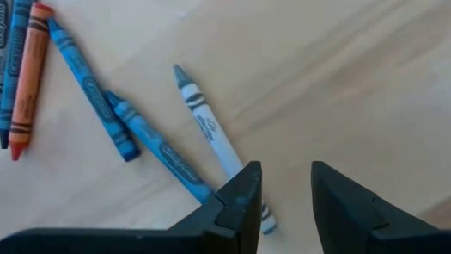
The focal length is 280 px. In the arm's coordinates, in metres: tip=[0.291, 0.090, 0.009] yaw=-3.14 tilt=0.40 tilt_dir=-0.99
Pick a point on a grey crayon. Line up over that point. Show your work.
Grey crayon: pixel (212, 133)
Where the gripper would land: (295, 167)
Offset right in the image ~ -0.040 m
Offset up in the image ~ 0.016 m
Image right, in the arm's axes = (cos(yaw), sin(yaw)) = (cos(-3.14), sin(-3.14)) = (-1.000, -0.002)
Image up, in the arm's axes = (-sin(yaw), cos(yaw)) = (0.002, -1.000)
Move = offset right * image right + offset up * image up = -0.040 * (-1.000, -0.002) + 0.016 * (0.002, -1.000) = (0.040, -0.016) m
Goal = tip + move = (0.291, 0.090) + (0.040, -0.016) = (0.331, 0.074) m
Distance to move = sqrt(0.040**2 + (-0.016)**2) = 0.043 m
Already lined up (within 0.02 m)? 0.043 >= 0.02, so no
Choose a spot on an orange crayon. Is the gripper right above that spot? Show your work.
Orange crayon: pixel (26, 77)
Where the gripper would land: (295, 167)
Offset right in the image ~ -0.151 m
Offset up in the image ~ 0.046 m
Image right, in the arm's axes = (cos(yaw), sin(yaw)) = (cos(-3.14), sin(-3.14)) = (-1.000, -0.002)
Image up, in the arm's axes = (-sin(yaw), cos(yaw)) = (0.002, -1.000)
Move = offset right * image right + offset up * image up = -0.151 * (-1.000, -0.002) + 0.046 * (0.002, -1.000) = (0.151, -0.046) m
Goal = tip + move = (0.291, 0.090) + (0.151, -0.046) = (0.442, 0.044) m
Distance to move = sqrt(0.151**2 + (-0.046)**2) = 0.158 m
Lined up (within 0.02 m)? 0.158 >= 0.02, so no
